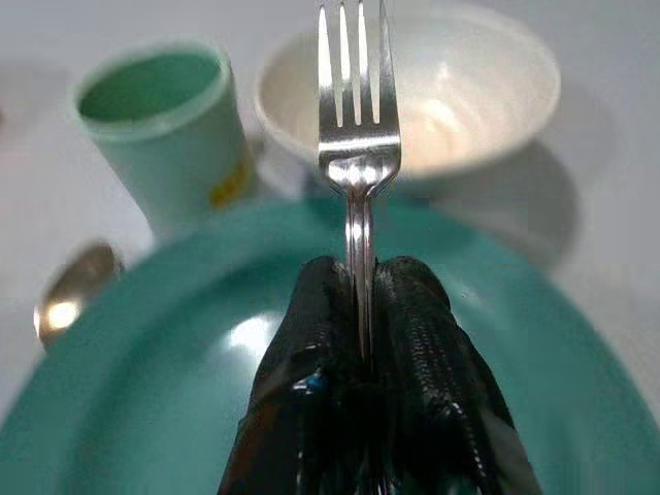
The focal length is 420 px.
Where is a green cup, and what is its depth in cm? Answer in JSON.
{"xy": [129, 100], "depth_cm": 24.1}
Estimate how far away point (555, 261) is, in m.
0.22
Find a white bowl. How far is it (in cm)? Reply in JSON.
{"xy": [477, 77], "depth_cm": 25.9}
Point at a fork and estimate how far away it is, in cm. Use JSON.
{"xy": [358, 150], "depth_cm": 12.1}
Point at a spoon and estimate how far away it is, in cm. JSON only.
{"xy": [97, 265], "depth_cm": 23.9}
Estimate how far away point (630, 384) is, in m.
0.15
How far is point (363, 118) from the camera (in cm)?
12.5
